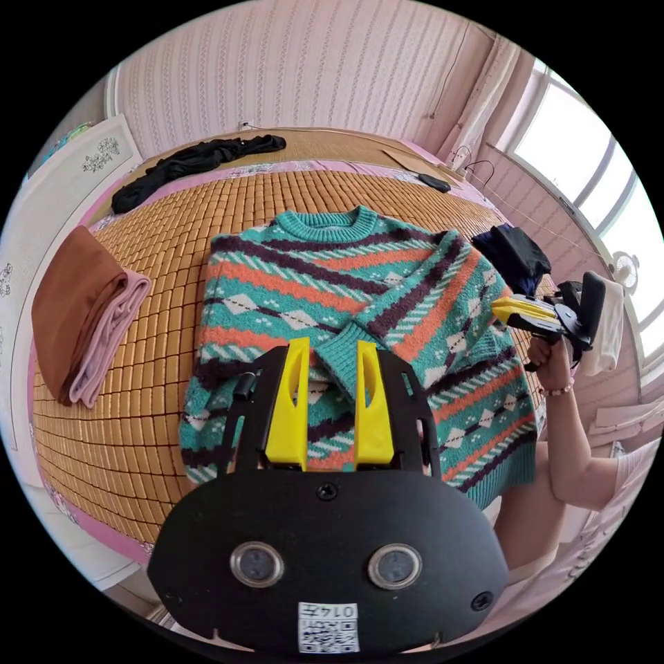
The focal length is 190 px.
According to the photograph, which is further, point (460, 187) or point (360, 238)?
point (460, 187)

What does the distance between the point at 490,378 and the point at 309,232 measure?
369mm

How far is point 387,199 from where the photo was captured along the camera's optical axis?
1.388 feet

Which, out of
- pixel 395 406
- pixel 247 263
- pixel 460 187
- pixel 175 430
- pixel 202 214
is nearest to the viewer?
pixel 395 406

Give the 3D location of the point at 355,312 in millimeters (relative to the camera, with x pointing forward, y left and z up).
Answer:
(240, -25, 33)

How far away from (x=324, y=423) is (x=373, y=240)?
0.296 m

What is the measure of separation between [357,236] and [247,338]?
0.810ft

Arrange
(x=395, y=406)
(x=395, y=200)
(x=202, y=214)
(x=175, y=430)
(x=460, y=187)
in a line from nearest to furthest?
(x=395, y=406) → (x=175, y=430) → (x=202, y=214) → (x=395, y=200) → (x=460, y=187)

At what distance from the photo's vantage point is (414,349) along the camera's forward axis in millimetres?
223

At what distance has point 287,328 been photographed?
20.7 cm

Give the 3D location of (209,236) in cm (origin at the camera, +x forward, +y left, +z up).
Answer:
(28.0, 22.7, 18.6)

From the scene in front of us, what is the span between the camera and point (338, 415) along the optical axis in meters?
0.191

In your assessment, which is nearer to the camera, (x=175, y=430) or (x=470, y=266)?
(x=175, y=430)

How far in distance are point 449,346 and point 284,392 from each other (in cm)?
23.2

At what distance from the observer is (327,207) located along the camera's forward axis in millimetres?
357

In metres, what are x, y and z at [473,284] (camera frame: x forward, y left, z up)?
(0.262, -0.225, 0.088)

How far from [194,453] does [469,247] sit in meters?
0.495

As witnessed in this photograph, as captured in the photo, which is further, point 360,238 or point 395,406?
point 360,238

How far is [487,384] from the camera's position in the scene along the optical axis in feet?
0.759

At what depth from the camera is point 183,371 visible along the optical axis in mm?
190

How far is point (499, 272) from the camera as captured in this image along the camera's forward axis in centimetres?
37.5

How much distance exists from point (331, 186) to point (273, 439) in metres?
0.544

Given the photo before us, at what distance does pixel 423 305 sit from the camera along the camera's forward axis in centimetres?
25.2
